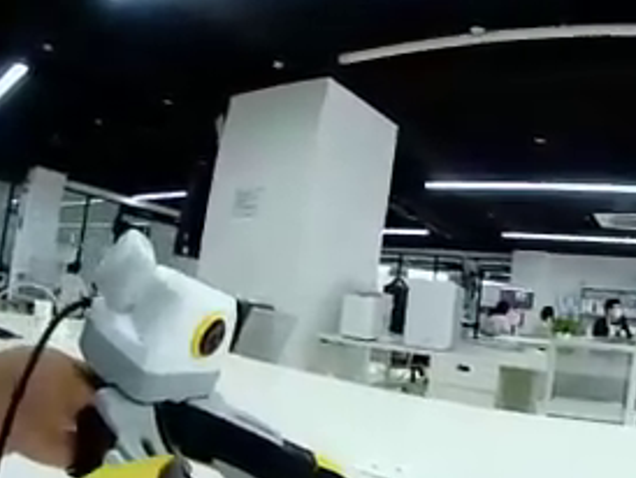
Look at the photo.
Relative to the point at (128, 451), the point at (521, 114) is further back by 3.47 m.
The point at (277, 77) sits 3.88 m from the camera.
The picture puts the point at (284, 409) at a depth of 0.97 m.
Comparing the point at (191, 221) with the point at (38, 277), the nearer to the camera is the point at (191, 221).
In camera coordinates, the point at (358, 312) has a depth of 3.06 m.
